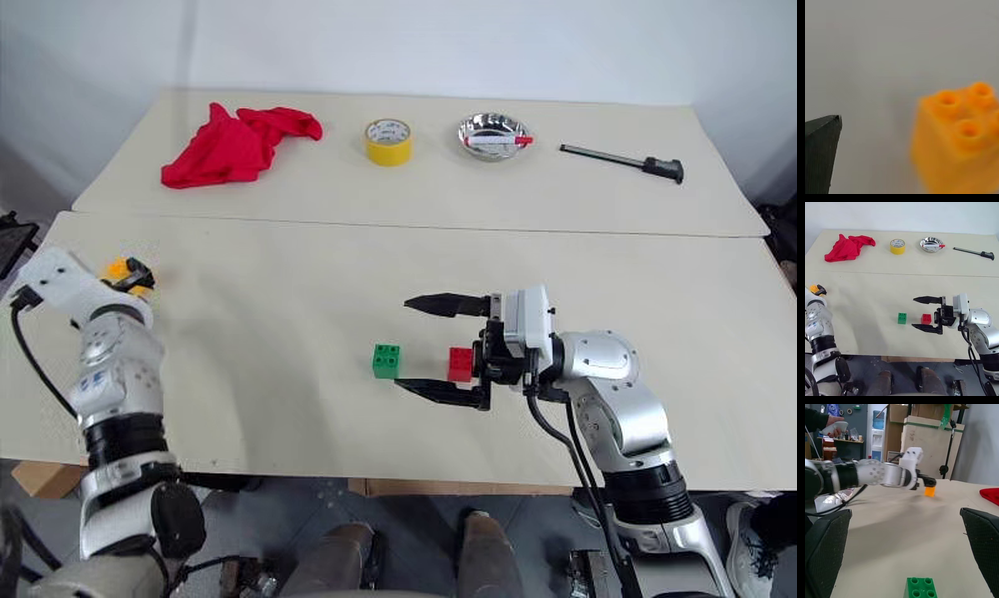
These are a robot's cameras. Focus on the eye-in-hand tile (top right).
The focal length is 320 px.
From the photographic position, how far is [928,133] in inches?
5.22

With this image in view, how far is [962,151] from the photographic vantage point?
118 millimetres

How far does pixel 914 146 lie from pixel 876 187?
2.5cm

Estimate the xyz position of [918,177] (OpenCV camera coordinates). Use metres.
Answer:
(0.008, 0.036, 0.142)

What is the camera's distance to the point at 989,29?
9.74 inches

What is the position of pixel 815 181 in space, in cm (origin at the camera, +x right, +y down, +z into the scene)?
(-2.1, 2.1, 8.0)

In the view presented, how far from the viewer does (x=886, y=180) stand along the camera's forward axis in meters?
0.139

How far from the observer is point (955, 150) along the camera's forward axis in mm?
119

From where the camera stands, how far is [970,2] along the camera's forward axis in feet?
0.912

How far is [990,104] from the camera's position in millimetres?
129

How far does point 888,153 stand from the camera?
14.8 centimetres

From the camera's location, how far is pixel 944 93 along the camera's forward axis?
0.439ft

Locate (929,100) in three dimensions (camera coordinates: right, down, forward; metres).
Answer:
(0.012, 0.001, 0.134)
